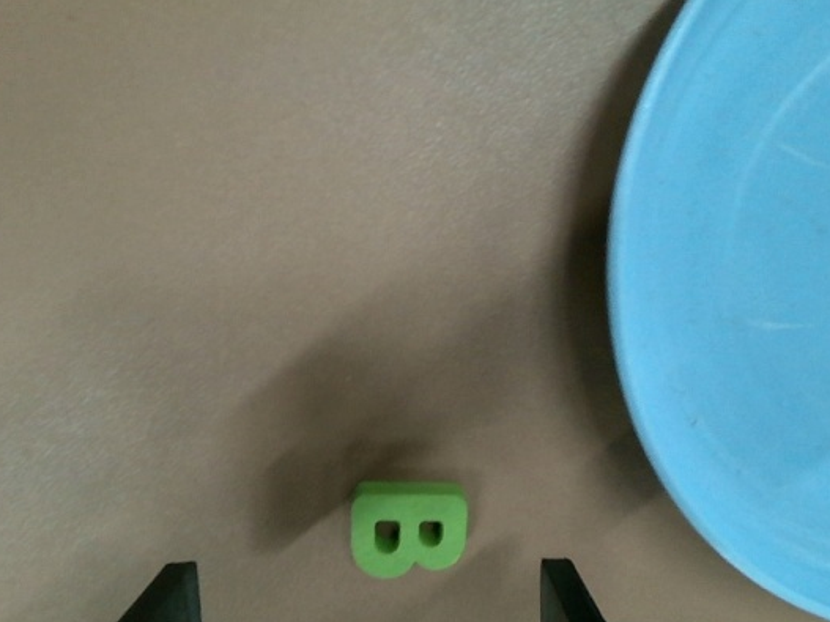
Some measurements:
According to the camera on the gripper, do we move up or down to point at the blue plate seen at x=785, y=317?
up
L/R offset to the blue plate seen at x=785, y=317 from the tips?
right by 10.9 centimeters
